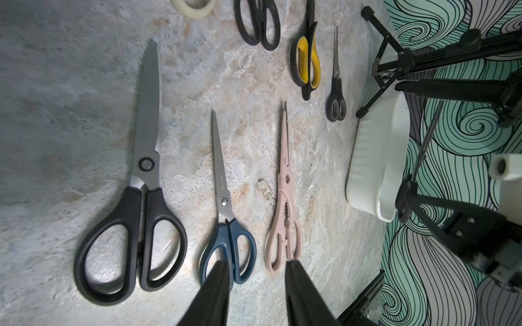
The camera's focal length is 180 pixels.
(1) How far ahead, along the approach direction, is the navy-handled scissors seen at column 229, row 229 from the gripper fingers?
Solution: Around 0.08 metres to go.
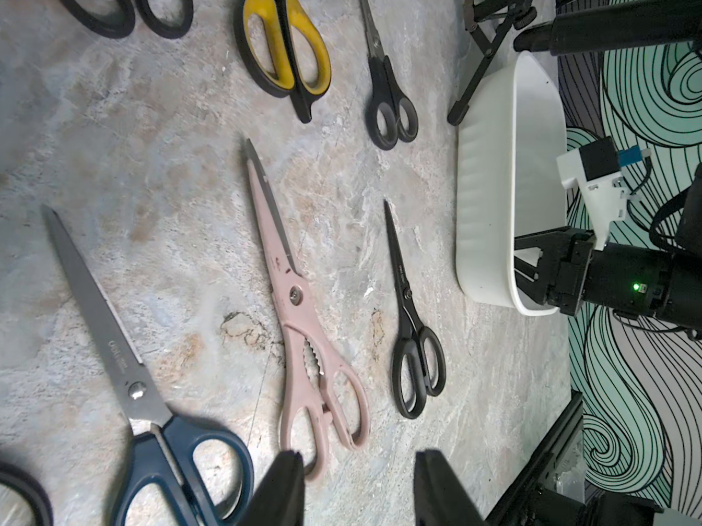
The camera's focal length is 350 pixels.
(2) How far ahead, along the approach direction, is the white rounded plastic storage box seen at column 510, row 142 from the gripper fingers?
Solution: Around 0.27 metres to go.
